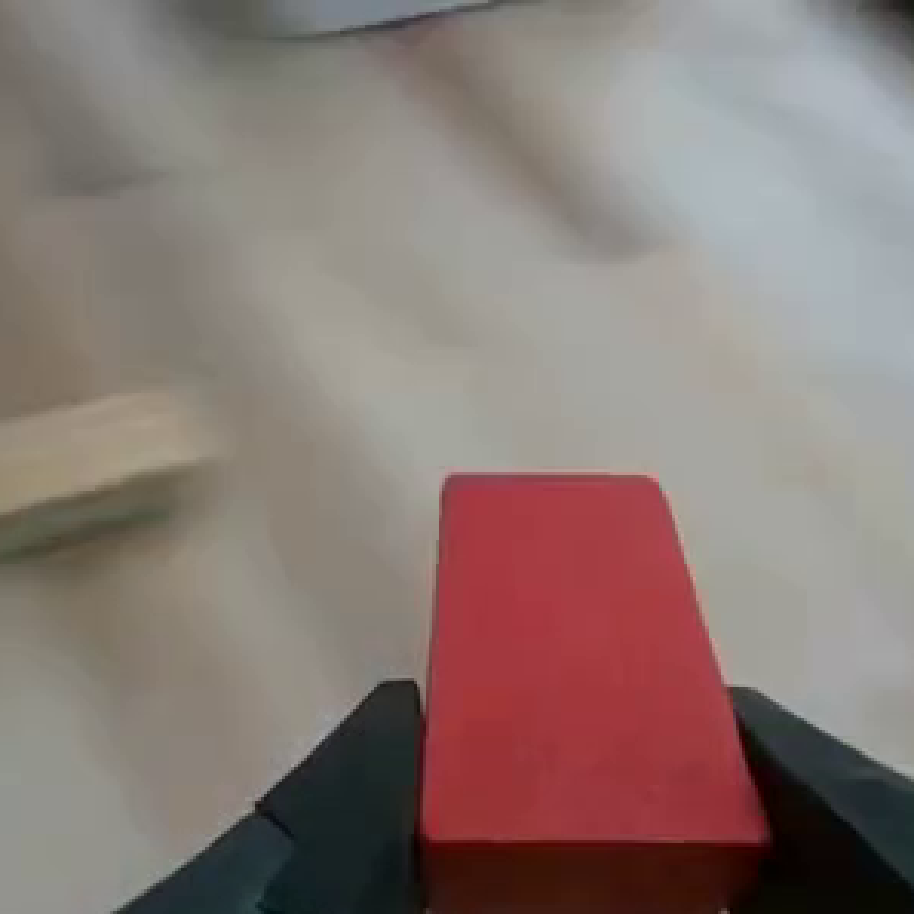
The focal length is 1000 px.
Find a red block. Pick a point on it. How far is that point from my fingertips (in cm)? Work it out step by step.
Where the fingertips would meet: pixel (575, 728), depth ≈ 10.9 cm
Red block: pixel (578, 682), depth ≈ 9.8 cm
Ahead = object depth - fingertip depth = 9.8 - 10.9 = -1.1 cm
Right of the fingertips ≈ -0.1 cm
Down from the fingertips ≈ -0.6 cm
Straight-line distance = √(ahead² + right² + down²) = √((-1.1)² + (-0.1)² + (-0.6)²) = 1.3 cm
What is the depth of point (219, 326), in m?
0.261
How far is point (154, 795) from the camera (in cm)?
18.8
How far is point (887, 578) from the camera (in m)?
0.242
